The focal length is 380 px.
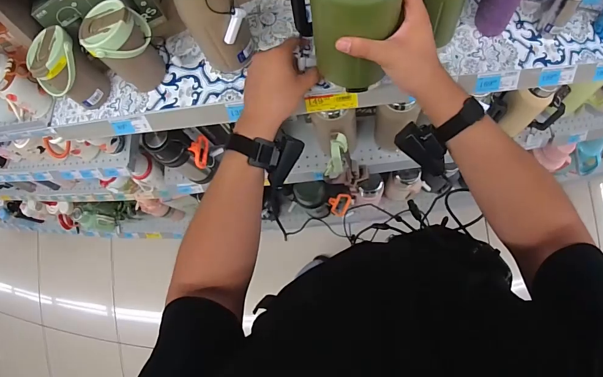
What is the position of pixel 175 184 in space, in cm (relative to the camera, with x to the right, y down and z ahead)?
(-37.6, -0.1, 108.2)

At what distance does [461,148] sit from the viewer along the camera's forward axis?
1.330 ft

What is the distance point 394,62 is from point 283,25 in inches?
10.39

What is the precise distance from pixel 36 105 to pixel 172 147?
0.334 m

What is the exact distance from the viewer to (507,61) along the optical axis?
0.500 meters

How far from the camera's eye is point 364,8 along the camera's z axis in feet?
1.121

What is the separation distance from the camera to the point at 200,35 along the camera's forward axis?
18.32 inches

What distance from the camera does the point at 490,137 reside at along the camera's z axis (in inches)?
15.13

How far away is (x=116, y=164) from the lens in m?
0.898

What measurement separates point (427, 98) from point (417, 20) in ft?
0.289

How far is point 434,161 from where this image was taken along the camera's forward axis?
16.73 inches

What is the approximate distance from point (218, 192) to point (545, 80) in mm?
539

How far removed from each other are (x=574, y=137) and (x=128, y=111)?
3.849 ft

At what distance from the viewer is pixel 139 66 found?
1.741 ft

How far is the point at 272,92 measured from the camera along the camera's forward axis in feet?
1.541

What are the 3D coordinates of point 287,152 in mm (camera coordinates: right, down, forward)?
(-19, -47, 500)

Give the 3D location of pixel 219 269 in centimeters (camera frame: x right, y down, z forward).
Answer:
(-9.6, 9.7, 43.3)
